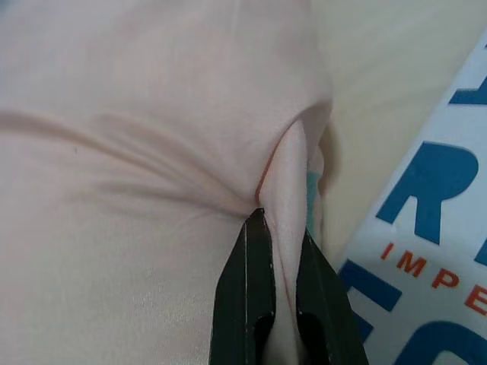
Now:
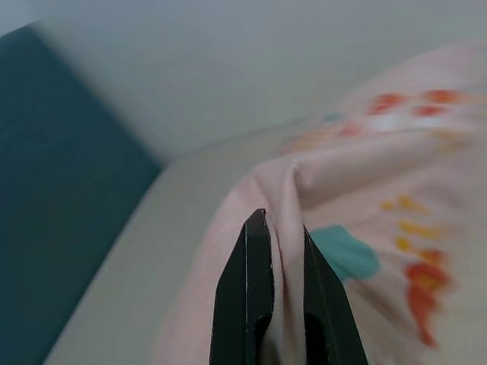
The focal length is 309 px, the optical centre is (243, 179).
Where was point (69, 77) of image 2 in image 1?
out of view
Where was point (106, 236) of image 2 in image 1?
out of view
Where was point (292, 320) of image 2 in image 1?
on the gripper
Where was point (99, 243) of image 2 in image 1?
out of view
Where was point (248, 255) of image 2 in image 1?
on the gripper
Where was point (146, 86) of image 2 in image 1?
out of view
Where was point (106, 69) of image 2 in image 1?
out of view
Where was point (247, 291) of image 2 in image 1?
on the gripper
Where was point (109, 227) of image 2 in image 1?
out of view
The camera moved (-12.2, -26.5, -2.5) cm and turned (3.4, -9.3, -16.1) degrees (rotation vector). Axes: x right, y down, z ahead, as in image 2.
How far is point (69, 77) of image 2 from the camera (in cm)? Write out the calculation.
Same point in image 1: out of view, so can't triangulate
Depth by eye ≈ 92.7 cm
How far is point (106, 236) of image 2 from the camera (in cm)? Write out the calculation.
Same point in image 1: out of view, so can't triangulate
Depth by eye ≈ 94.3 cm
